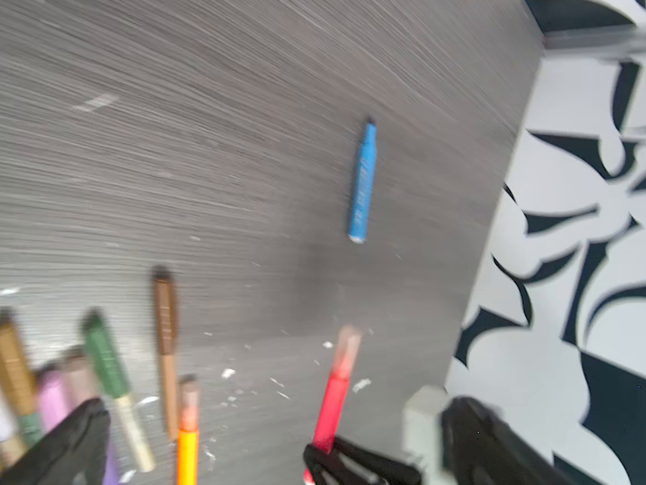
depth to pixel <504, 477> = 8cm
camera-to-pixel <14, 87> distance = 17cm
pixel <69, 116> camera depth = 20cm
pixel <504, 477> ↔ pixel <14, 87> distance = 25cm
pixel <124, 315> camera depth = 25cm
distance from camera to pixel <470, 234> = 66cm
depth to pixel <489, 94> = 58cm
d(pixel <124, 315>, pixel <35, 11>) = 18cm
